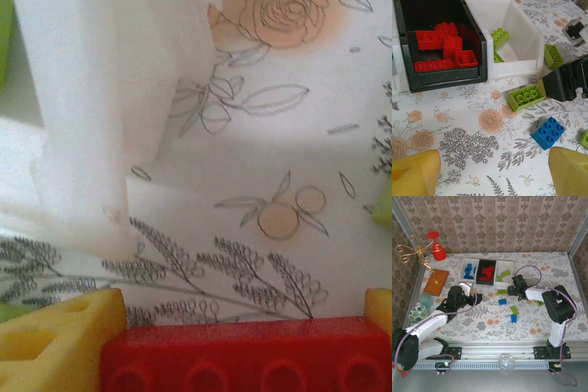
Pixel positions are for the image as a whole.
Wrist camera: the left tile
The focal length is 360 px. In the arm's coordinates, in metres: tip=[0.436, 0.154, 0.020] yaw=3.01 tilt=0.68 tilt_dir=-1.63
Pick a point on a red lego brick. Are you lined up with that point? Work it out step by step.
Red lego brick: pixel (248, 356)
Spot straight below the gripper: (245, 308)
Error right in the picture: about 0.002 m
Error up in the picture: about -0.007 m
Picture right, in the arm's axes = (cos(yaw), sin(yaw)) = (cos(3.01), sin(3.01)) = (-0.991, 0.131)
Picture up, in the arm's axes = (-sin(yaw), cos(yaw)) = (-0.131, -0.991)
Move = error right * picture right + error up * picture up = 0.002 * (-0.991, 0.131) + (-0.007) * (-0.131, -0.991) = (-0.001, 0.007) m
Goal = tip + move = (0.436, 0.154) + (-0.001, 0.007) = (0.435, 0.161) m
Length of the move = sqrt((-0.001)^2 + 0.007^2) = 0.007 m
Lined up (within 0.02 m)? 0.007 < 0.02, so yes
